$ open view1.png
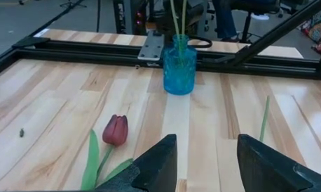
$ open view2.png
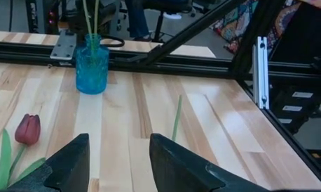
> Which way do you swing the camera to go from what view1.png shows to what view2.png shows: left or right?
right
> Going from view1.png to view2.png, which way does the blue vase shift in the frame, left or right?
left
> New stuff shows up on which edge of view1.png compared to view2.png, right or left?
left
